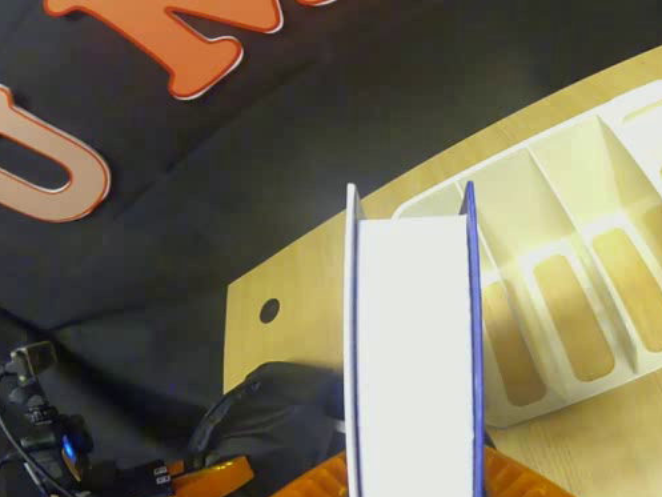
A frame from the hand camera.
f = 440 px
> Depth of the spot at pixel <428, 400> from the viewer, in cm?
11cm.
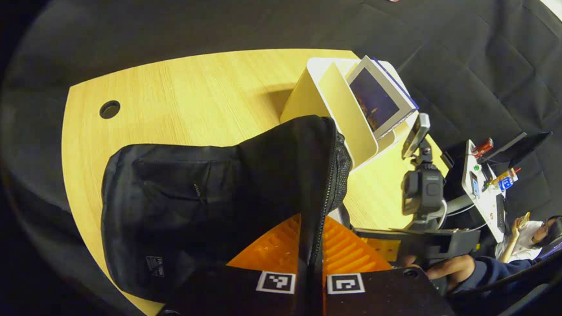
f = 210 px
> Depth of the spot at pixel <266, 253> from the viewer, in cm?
9cm.
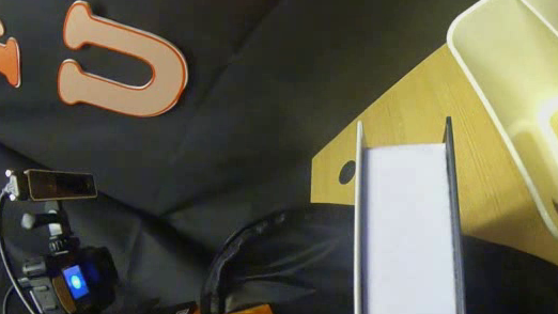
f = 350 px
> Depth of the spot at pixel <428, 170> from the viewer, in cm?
12cm.
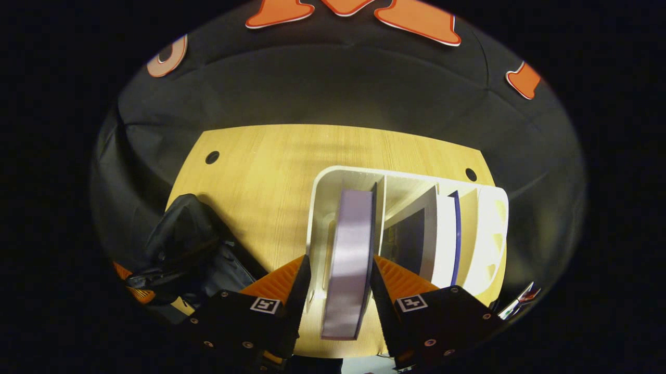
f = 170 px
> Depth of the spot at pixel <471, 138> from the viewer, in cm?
38cm.
